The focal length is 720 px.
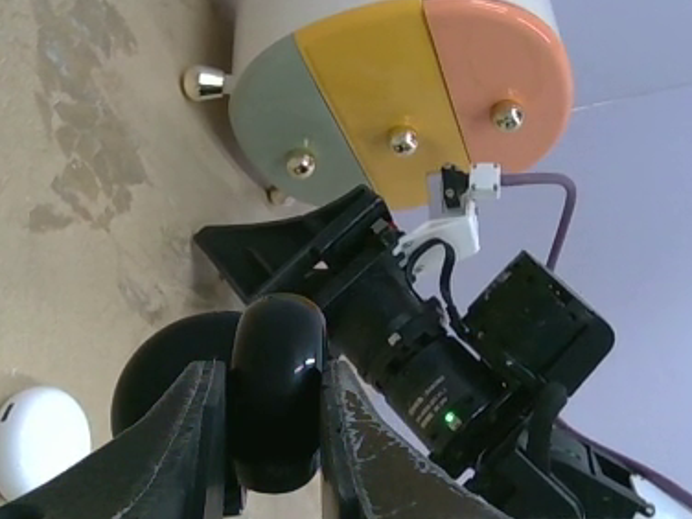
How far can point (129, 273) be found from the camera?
39.5cm

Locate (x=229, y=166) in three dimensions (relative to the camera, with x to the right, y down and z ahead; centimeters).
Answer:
(-9.1, -7.2, 55.2)

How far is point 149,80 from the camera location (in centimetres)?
45.2

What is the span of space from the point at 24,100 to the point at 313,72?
7.40 inches

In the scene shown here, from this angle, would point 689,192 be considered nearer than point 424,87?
No

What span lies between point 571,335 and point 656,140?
0.601 meters

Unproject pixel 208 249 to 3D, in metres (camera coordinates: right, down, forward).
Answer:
(-0.088, -0.007, 0.454)

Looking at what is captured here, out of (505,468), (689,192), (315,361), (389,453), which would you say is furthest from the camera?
(689,192)

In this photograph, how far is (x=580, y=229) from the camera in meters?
0.865

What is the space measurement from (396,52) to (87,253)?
8.78 inches

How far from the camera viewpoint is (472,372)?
1.255 ft

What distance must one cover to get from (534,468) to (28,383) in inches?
9.40

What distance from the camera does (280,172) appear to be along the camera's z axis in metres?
0.555

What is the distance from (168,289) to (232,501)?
11.70 inches

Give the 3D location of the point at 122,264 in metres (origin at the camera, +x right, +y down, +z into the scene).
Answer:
(-0.123, 0.002, 0.388)

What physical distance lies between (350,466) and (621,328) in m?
0.787

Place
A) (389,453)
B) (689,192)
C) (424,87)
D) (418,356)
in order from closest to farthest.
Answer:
(389,453) → (418,356) → (424,87) → (689,192)

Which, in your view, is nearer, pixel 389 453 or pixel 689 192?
pixel 389 453

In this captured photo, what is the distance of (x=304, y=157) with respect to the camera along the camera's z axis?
20.76 inches

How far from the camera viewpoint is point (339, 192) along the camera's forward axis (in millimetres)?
581

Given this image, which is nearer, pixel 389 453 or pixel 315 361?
pixel 389 453

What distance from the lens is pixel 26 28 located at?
34.1 centimetres

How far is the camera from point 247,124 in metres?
0.503
